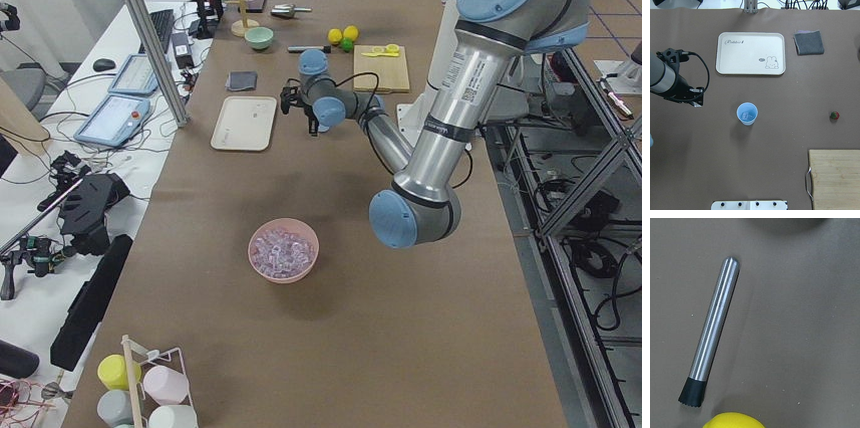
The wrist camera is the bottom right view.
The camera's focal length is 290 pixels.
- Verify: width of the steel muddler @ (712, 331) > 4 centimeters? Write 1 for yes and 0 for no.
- 0
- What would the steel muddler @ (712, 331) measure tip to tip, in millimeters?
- 205 millimeters
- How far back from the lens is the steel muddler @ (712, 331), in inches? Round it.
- 15 inches
